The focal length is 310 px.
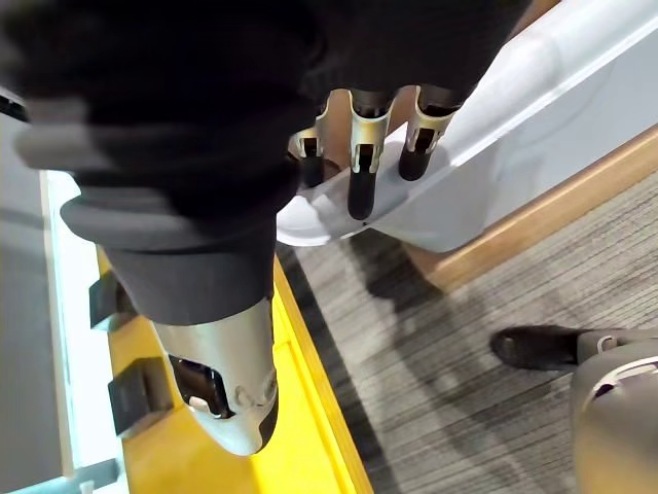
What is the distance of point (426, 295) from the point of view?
0.63 metres

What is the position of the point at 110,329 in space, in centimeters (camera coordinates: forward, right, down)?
(69.1, -47.2, 16.1)

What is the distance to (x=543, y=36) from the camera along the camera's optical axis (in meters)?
0.13

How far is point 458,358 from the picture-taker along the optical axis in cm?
57.7

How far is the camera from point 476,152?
0.15 m

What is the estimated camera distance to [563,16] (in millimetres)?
130

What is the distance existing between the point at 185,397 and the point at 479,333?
599mm

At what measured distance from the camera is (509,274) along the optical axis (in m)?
0.57

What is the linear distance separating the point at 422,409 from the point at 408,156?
1.907ft

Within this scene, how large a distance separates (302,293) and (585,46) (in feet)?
2.23

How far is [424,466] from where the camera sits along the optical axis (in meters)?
0.56

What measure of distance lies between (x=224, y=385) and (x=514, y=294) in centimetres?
61.0

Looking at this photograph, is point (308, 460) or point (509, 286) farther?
point (509, 286)

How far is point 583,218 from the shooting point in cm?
53.2

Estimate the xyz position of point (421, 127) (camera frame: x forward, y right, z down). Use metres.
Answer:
(0.110, 0.035, -0.046)

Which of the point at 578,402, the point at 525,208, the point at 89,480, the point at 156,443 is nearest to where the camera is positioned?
the point at 578,402

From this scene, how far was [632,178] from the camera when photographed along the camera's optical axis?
0.47 m

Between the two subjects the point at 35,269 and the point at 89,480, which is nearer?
the point at 89,480

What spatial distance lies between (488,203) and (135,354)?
72.3 centimetres

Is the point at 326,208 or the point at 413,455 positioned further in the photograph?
the point at 413,455

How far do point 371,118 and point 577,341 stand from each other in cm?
51.7

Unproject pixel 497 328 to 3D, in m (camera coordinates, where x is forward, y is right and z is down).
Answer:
(0.558, 0.315, 0.128)

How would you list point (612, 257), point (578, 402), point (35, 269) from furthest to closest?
point (35, 269) → point (612, 257) → point (578, 402)
